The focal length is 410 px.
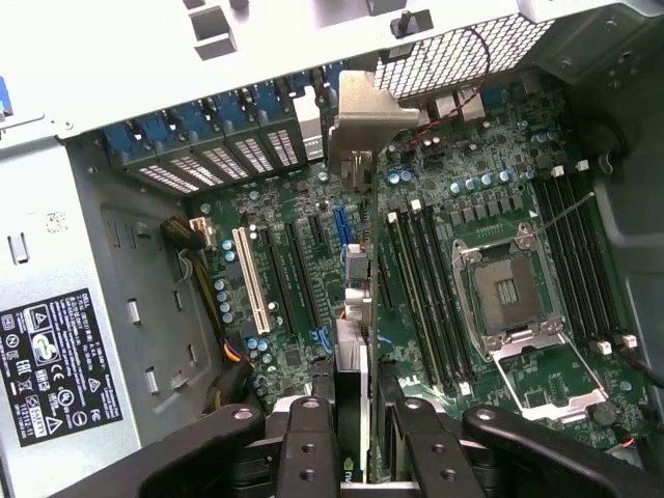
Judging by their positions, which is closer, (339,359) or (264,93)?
(339,359)

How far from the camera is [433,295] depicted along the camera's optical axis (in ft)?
1.076

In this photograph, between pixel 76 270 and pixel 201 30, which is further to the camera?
pixel 201 30

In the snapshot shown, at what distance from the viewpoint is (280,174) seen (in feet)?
1.105

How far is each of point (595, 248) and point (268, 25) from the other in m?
0.333

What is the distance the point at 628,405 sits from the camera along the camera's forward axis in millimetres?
329

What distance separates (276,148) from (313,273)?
4.20 inches

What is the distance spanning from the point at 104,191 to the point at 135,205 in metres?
0.033

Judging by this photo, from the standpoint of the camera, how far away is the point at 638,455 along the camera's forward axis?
0.345 meters

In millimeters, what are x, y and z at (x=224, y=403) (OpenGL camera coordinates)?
(-70, -98, -266)

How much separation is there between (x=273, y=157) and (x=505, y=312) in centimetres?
21.9

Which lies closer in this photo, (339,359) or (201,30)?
(339,359)

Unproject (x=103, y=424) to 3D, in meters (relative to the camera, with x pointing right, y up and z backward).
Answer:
(-0.107, -0.080, -0.189)

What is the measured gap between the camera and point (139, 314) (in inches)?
8.71

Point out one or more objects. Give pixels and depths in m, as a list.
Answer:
- green motherboard (296,354): 0.331 m

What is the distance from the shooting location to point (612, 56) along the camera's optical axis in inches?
9.76

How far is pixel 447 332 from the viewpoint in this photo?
12.93 inches

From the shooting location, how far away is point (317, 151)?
315 mm
